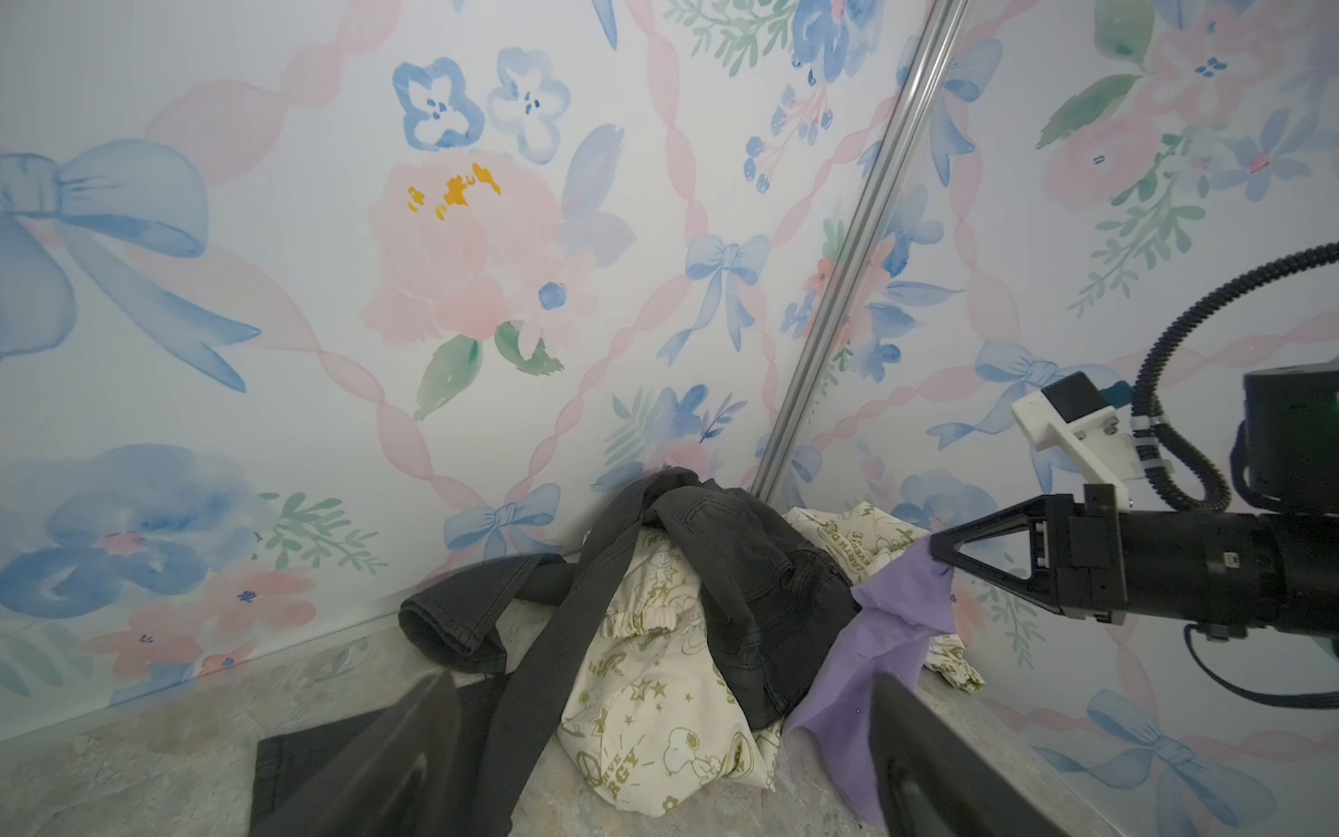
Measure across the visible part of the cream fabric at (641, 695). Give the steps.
Actual span ≈ 15.2 cm
Edges: (559, 741), (710, 657)
Span in pixels = √((710 − 559)² + (741 − 657)²) = 173 px
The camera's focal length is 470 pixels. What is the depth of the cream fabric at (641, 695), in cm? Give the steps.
Distance from the camera = focal length × actual span ÷ span in pixels = 470 × 15.2 ÷ 173 = 41.3 cm
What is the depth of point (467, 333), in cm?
44.0
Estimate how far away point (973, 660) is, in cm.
67.0
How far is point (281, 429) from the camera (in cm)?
38.2
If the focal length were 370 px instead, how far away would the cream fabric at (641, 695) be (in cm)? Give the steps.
Distance from the camera = focal length × actual span ÷ span in pixels = 370 × 15.2 ÷ 173 = 32.5 cm
